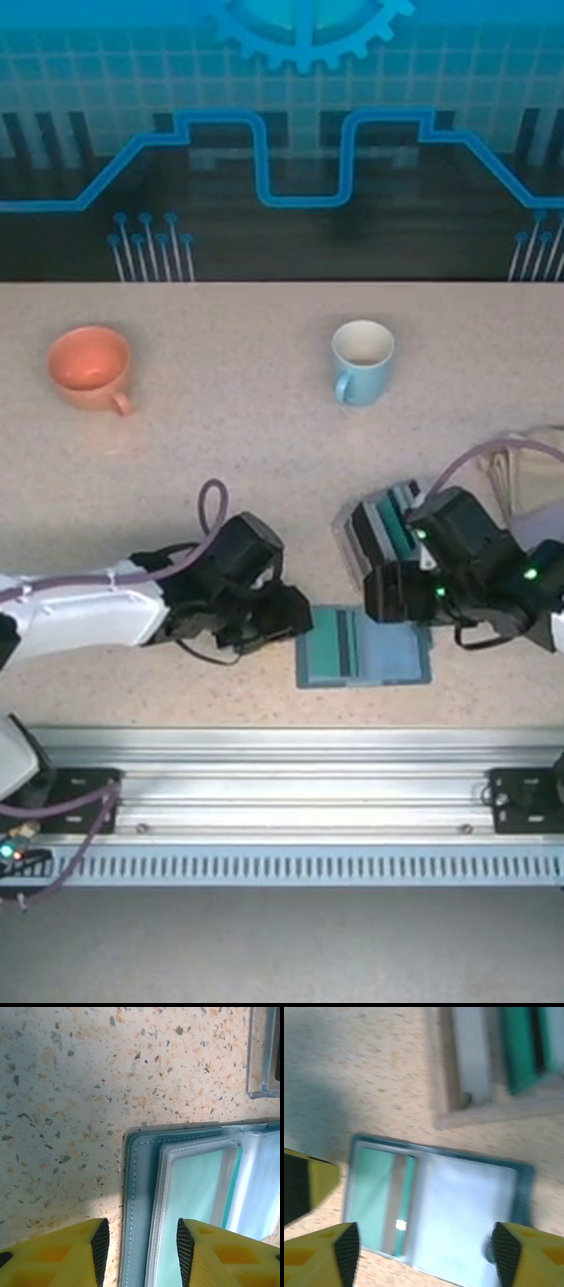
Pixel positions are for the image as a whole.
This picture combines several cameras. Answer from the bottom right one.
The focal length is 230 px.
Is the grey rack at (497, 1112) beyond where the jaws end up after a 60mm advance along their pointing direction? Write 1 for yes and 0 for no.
1
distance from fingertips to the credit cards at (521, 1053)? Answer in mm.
109mm
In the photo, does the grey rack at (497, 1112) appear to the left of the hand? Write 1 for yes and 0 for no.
0
